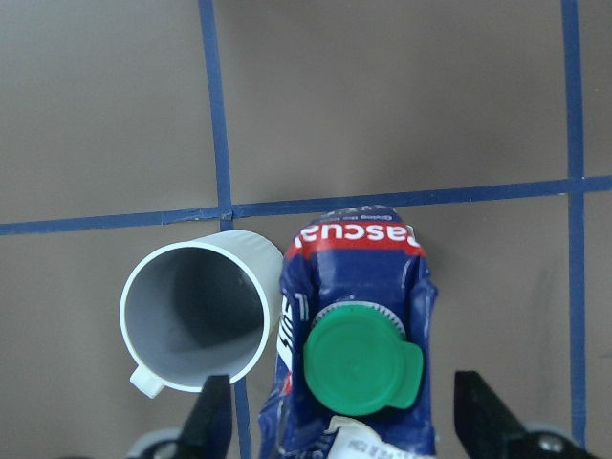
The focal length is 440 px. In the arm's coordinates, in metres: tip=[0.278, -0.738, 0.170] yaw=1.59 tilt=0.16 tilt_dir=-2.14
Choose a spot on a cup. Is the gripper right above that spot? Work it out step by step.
Cup: pixel (195, 321)
Spot straight below the gripper: (340, 389)
Error right in the picture ≈ -0.111 m
Error up in the picture ≈ -0.008 m (as if seen from straight overhead; perspective puts the point's pixel above the landing spot)
Picture right, in the arm's axes = (cos(yaw), sin(yaw)) = (cos(1.59), sin(1.59)) = (-0.019, 1.000)
Picture up, in the arm's axes = (-sin(yaw), cos(yaw)) = (-1.000, -0.019)
Move = error right × picture right + error up × picture up = -0.111 × (-0.019, 1.000) + (-0.008) × (-1.000, -0.019) = (0.010, -0.111) m
New position = tip + move = (0.278, -0.738) + (0.010, -0.111) = (0.288, -0.849) m
Length of the move = √(0.010² + (-0.111)²) = 0.111 m
Lined up (within 0.02 m)? 0.111 ≥ 0.02, so no
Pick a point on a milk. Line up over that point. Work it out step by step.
Milk: pixel (358, 334)
Spot straight below the gripper: (340, 389)
Error right in the picture ≈ 0.008 m
Error up in the picture ≈ 0.027 m
Picture right, in the arm's axes = (cos(yaw), sin(yaw)) = (cos(1.59), sin(1.59)) = (-0.019, 1.000)
Picture up, in the arm's axes = (-sin(yaw), cos(yaw)) = (-1.000, -0.019)
Move = error right × picture right + error up × picture up = 0.008 × (-0.019, 1.000) + 0.027 × (-1.000, -0.019) = (-0.027, 0.007) m
New position = tip + move = (0.278, -0.738) + (-0.027, 0.007) = (0.251, -0.731) m
Length of the move = √((-0.027)² + 0.007²) = 0.028 m
Lined up already (within 0.02 m)? 0.028 ≥ 0.02, so no
